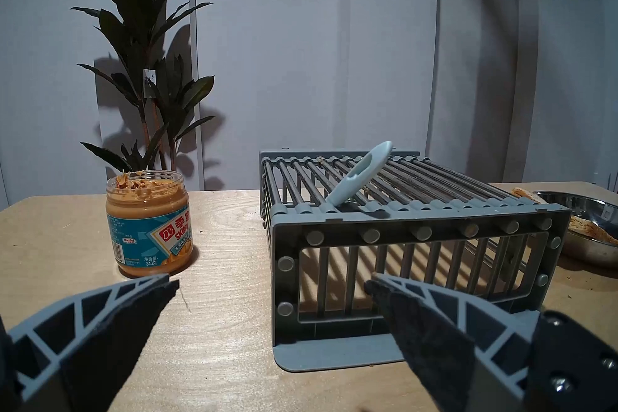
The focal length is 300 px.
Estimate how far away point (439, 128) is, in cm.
188.3
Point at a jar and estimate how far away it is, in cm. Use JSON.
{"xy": [147, 203], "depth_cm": 25.3}
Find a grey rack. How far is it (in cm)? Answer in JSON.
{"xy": [423, 222], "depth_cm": 17.8}
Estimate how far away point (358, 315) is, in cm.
20.3
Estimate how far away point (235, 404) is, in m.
0.155
